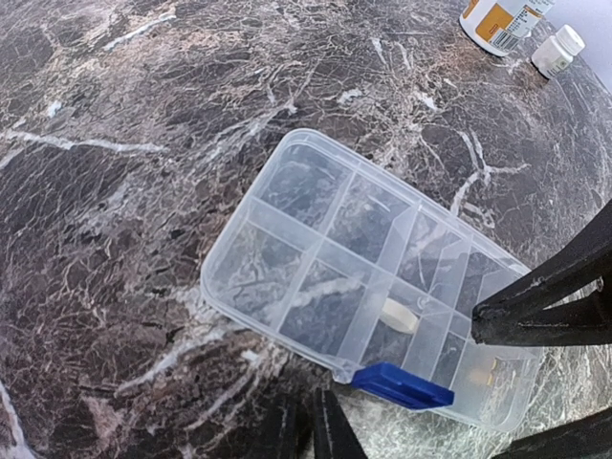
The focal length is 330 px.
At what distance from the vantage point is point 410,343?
112 millimetres

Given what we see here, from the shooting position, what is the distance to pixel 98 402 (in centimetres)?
8.2

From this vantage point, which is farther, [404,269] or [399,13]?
[399,13]

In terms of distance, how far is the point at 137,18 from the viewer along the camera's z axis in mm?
135

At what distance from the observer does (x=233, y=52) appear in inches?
5.46

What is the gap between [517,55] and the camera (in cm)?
21.4

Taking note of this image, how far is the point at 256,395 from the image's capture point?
0.313 feet

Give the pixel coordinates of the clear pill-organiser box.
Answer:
(316, 249)

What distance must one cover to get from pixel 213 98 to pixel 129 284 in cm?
8.2

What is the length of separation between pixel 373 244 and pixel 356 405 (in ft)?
0.195

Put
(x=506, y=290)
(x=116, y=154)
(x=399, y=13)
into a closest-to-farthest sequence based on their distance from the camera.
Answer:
(x=506, y=290), (x=116, y=154), (x=399, y=13)

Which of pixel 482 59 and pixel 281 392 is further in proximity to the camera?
pixel 482 59

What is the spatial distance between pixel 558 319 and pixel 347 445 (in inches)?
3.43

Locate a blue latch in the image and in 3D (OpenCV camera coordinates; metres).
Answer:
(402, 385), at (0.026, 0.039, 0.074)

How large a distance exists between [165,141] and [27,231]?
6.5 centimetres

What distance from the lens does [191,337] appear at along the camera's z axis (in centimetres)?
9.7

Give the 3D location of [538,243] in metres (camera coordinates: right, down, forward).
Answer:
(0.130, 0.007, 0.145)

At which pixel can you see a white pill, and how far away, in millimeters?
(400, 316), 114 millimeters

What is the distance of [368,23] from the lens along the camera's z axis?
0.170 meters

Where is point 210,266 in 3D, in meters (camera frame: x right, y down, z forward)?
(-0.028, 0.012, 0.104)
